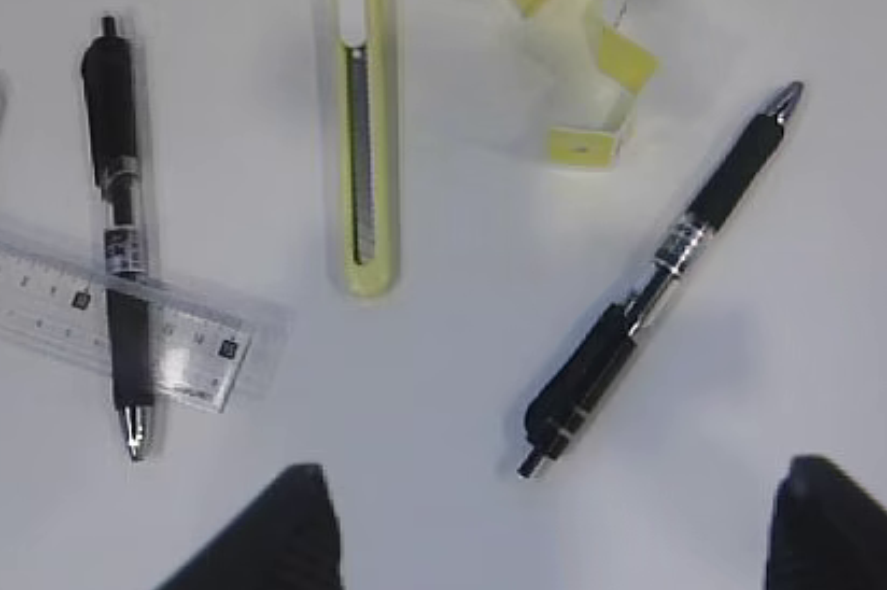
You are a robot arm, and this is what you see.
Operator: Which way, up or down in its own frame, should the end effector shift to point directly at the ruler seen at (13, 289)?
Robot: Down.
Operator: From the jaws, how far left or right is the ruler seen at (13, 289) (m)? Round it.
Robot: 0.16 meters left.
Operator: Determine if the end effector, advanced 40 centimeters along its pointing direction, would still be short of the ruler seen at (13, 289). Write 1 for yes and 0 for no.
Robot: 0
